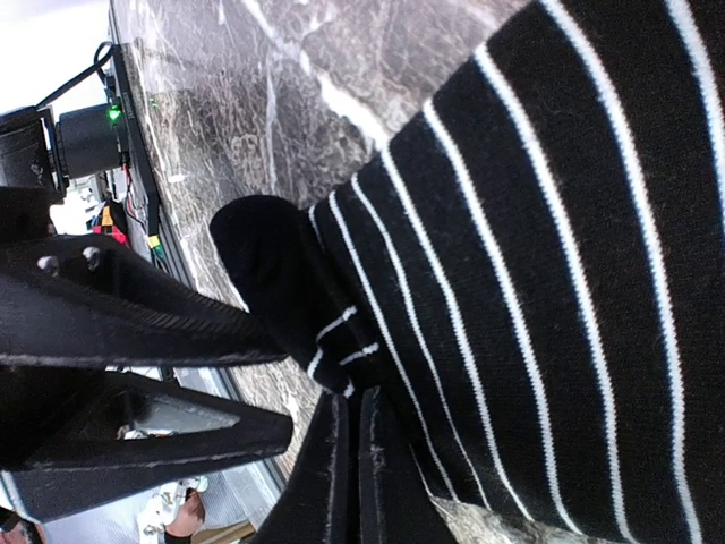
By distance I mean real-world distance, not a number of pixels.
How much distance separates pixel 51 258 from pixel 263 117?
0.234 feet

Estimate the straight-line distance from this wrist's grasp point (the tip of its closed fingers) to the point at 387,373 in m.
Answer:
0.011

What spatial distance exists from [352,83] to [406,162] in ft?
0.074

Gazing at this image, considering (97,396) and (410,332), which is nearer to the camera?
(410,332)

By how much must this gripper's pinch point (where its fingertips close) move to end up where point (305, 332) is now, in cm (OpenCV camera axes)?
(-1.2, -1.6, 0.8)

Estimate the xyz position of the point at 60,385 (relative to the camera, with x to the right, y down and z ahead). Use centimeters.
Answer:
(-8.8, 3.4, 9.2)

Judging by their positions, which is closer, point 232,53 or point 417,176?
point 417,176

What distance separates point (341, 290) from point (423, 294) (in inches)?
0.99

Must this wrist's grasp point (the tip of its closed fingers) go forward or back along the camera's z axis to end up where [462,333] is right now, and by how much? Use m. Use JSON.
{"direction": "back", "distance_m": 0.019}

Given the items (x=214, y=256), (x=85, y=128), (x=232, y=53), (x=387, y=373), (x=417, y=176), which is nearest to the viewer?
(x=417, y=176)

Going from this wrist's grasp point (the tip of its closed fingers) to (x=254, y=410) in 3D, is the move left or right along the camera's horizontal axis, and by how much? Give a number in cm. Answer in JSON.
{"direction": "left", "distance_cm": 2.9}

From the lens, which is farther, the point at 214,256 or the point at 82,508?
the point at 214,256

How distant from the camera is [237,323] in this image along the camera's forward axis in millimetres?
92

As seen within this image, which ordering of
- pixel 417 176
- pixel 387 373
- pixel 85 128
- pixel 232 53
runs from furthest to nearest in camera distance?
pixel 85 128 > pixel 232 53 > pixel 387 373 > pixel 417 176

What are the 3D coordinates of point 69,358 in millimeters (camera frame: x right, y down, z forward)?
(-58, 18, 65)

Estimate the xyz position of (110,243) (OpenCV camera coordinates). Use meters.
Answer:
(-0.075, -0.009, 0.105)

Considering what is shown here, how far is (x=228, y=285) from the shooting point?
0.579 feet

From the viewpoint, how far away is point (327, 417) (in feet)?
0.217

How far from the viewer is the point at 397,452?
0.056 meters

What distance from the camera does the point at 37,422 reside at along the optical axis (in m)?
0.078

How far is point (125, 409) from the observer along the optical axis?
107 millimetres

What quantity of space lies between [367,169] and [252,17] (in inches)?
2.51

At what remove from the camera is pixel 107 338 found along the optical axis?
0.224 feet

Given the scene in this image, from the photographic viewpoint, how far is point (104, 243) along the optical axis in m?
0.104

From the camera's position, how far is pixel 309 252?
8.8 centimetres

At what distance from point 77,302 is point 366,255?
0.200 feet

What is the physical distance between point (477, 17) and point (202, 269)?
0.658ft
